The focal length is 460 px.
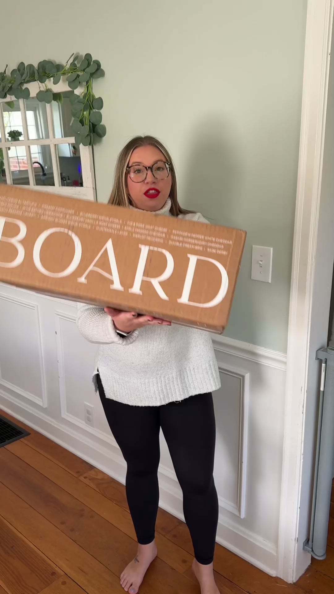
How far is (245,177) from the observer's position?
136cm

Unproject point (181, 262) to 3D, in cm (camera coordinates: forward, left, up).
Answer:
(85, -3, 6)

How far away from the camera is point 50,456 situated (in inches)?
87.7

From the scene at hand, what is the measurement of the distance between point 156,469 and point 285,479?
41 cm

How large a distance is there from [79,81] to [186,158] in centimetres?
57

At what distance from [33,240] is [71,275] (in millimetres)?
108

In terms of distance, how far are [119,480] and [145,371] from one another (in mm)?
1009

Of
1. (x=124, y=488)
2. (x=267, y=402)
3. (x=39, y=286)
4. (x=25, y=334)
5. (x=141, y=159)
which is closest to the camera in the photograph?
(x=39, y=286)

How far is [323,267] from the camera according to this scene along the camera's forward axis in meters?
1.30

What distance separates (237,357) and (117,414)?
0.44 m

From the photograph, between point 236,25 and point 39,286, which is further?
point 236,25

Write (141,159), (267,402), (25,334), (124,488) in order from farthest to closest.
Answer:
(25,334), (124,488), (267,402), (141,159)

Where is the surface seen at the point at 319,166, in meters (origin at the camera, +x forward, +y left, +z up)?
(1.18, -0.39, 0.34)

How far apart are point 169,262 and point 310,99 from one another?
627mm

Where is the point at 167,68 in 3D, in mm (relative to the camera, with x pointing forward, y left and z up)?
(1470, 0, 733)

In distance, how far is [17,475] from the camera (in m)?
2.09

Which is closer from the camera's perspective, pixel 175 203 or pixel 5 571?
pixel 175 203

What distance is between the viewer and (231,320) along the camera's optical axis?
1513 millimetres

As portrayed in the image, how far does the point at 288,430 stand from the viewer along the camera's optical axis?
141 centimetres

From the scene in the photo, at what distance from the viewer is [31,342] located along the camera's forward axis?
2.37 meters

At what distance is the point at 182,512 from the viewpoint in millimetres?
1800

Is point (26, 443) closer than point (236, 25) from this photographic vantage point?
No

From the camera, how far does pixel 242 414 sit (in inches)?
60.6
